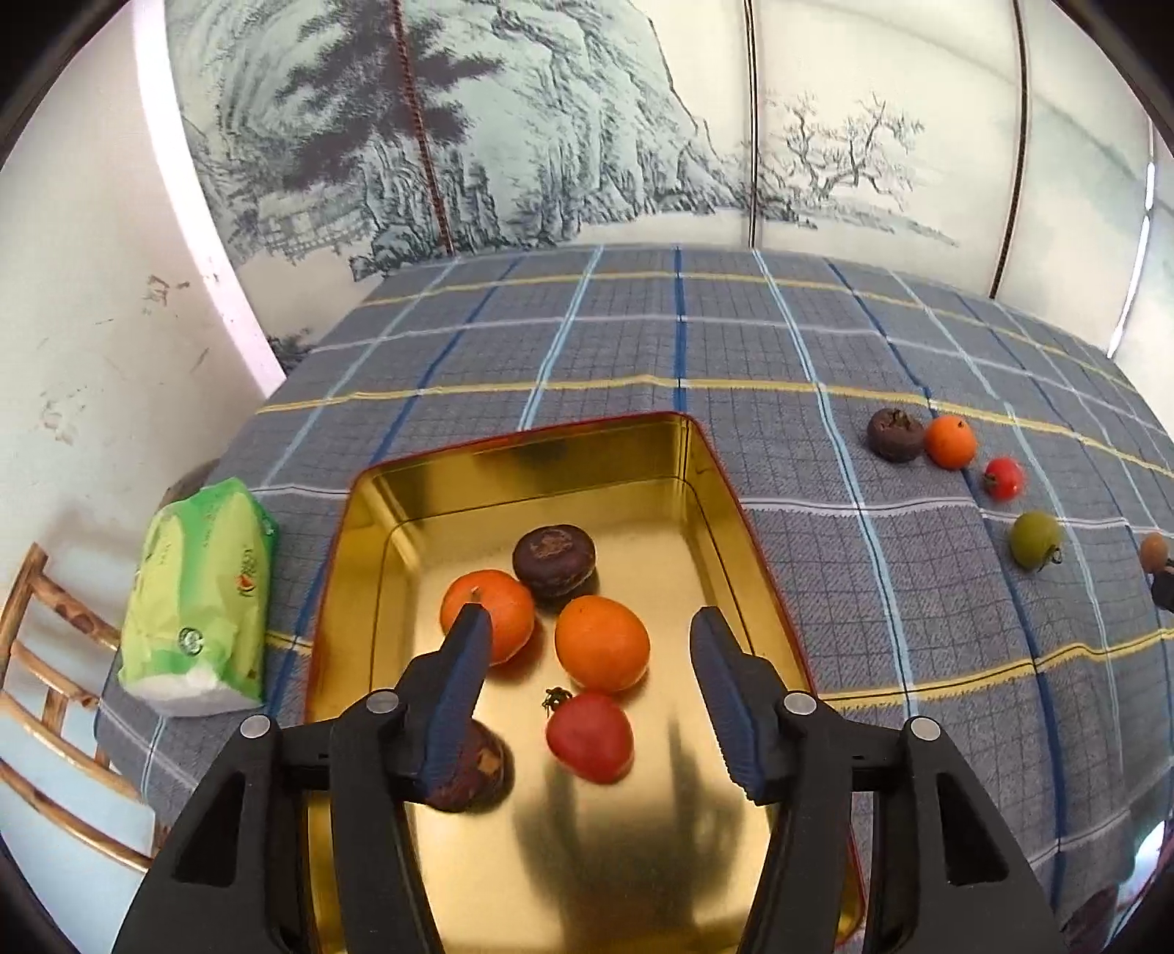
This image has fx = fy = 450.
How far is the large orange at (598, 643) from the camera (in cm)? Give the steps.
Physical size ≈ 3.7 cm
Edge pixels: (555, 635), (649, 653)
Size in pixels = √((649 - 555)² + (653 - 635)²) = 96 px
Depth = focal length × physical size / size in pixels = 450 × 3.7 / 96 = 17.3 cm
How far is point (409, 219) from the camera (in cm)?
59.7
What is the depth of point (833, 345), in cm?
33.9
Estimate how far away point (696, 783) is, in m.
0.149
